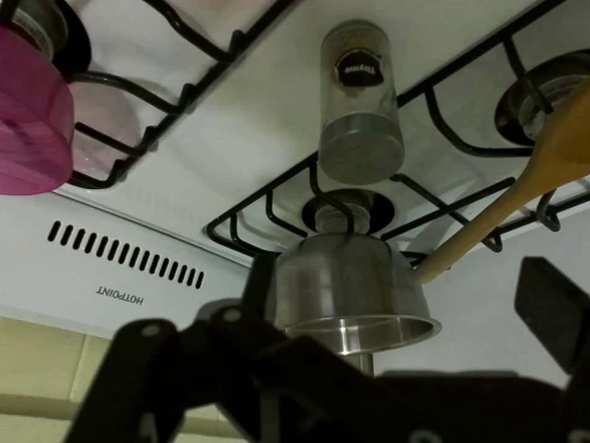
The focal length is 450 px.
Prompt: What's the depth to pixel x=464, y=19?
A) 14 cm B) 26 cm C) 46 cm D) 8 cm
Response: B) 26 cm

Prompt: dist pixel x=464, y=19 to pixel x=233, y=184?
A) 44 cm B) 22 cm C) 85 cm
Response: B) 22 cm

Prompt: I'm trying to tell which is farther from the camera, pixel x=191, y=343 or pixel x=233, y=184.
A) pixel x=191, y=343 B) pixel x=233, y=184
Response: B) pixel x=233, y=184

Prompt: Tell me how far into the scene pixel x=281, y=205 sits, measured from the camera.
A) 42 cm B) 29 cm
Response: A) 42 cm

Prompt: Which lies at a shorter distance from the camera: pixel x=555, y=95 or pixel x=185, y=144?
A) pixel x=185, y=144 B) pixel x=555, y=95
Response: B) pixel x=555, y=95

